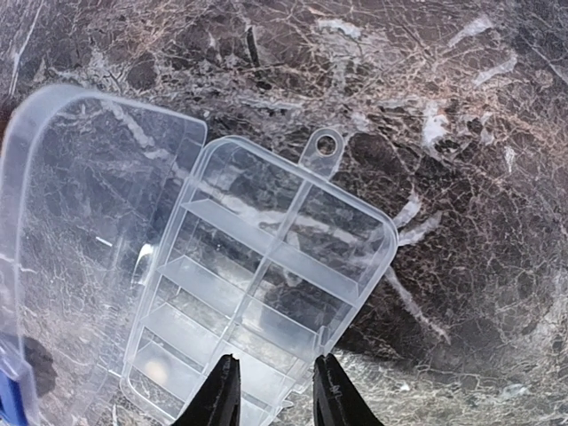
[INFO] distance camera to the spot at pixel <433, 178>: 9 cm
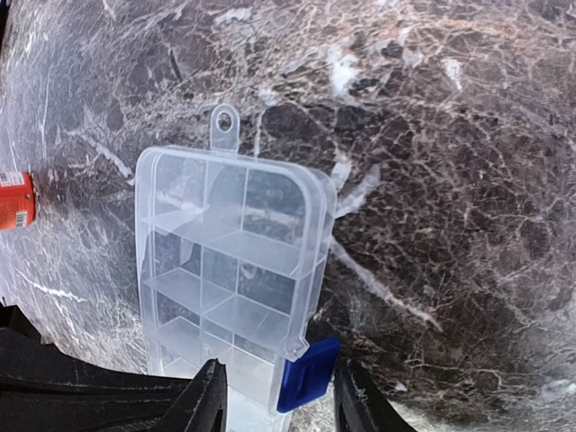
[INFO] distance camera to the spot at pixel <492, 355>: 7 cm
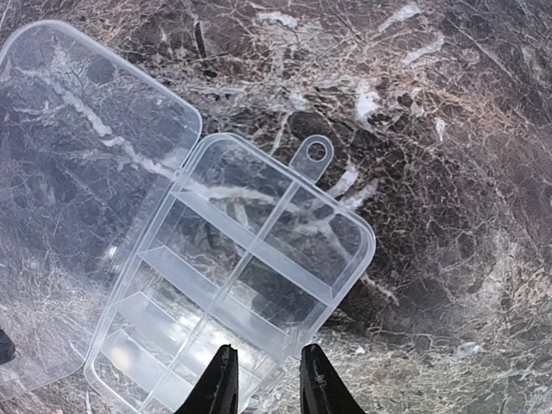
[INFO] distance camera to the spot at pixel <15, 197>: 13 cm
